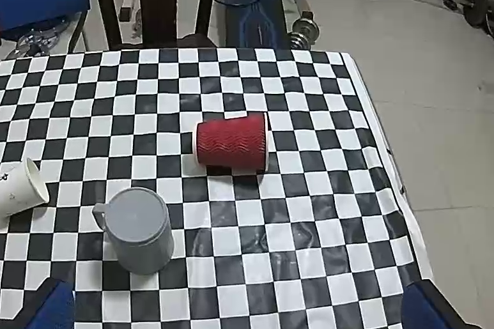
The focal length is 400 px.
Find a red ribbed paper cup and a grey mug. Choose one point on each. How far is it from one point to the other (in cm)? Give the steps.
Red ribbed paper cup: at (223, 143), depth ~ 55.8 cm
Grey mug: at (135, 218), depth ~ 44.0 cm
Offset in the image plane ~ 13.5 cm
Depth offset = 55.8 - 44.0 = 11.8 cm
Straight-line distance = sqrt(offset in the image plane**2 + depth offset**2) = sqrt(13.5**2 + 11.8**2) = 17.9 cm
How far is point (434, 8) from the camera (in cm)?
242.3
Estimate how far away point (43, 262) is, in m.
0.49
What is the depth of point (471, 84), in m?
1.96
